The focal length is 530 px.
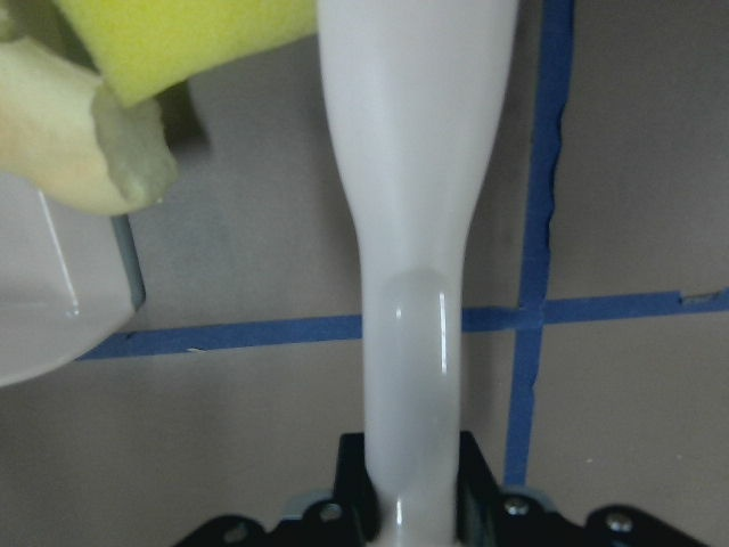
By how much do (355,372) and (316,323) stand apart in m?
0.025

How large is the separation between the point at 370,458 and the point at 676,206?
12.9cm

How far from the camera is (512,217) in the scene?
17.2 cm

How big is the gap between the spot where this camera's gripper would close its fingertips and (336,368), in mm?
47

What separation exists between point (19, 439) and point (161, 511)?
62mm

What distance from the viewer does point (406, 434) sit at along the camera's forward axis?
126 mm

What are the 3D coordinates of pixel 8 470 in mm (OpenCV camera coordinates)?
(-140, 76, 206)

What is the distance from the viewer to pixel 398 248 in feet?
0.385

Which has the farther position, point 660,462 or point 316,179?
point 660,462

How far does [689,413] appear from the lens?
213mm

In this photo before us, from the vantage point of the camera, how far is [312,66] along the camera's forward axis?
14.9 cm

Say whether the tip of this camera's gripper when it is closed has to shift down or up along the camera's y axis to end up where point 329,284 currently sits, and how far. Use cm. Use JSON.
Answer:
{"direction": "up", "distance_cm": 5.5}

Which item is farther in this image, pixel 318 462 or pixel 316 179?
pixel 318 462

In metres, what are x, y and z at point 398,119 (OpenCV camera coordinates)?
(0.006, -0.031, 0.107)

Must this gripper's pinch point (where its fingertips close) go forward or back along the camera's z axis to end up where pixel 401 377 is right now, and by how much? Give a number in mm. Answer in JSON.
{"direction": "back", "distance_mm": 37}

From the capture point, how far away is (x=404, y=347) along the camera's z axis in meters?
0.122

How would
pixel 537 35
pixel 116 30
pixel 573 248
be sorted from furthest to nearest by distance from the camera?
pixel 573 248 → pixel 537 35 → pixel 116 30

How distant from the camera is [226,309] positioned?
0.180 m

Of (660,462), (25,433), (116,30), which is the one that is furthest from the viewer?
(660,462)

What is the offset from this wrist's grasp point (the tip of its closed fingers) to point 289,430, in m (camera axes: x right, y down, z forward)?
(-0.042, 0.002, 0.045)

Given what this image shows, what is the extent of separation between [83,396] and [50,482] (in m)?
0.048

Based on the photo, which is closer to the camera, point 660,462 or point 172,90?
point 172,90

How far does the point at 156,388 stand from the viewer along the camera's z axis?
193 mm

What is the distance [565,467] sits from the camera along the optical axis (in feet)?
0.728

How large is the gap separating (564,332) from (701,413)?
0.247ft

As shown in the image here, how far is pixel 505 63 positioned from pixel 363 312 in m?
0.065

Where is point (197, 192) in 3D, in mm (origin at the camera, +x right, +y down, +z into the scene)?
(-52, -26, 162)
